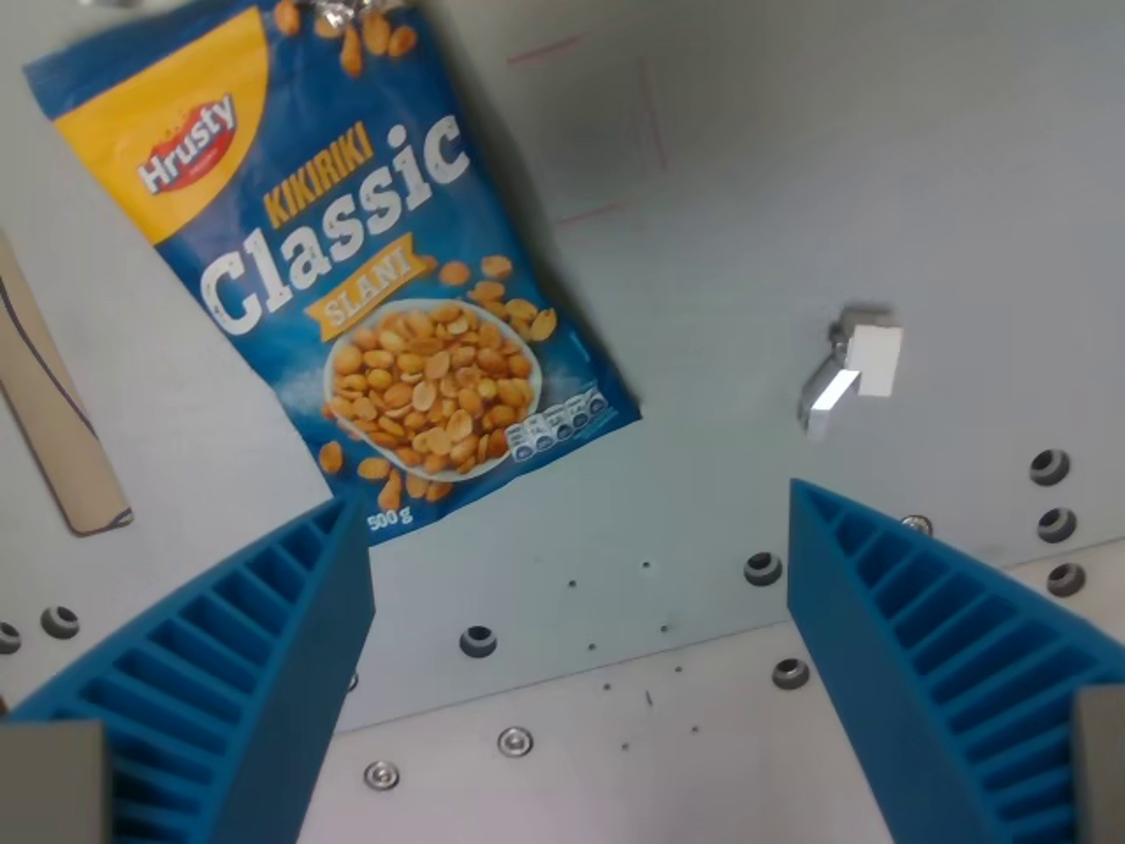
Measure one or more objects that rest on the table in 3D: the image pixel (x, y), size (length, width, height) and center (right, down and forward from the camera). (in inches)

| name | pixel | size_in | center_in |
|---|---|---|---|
| white metal latch | [863, 357] | [2.3, 1.2, 0.8] | [4.8, -0.8, 18.0] |

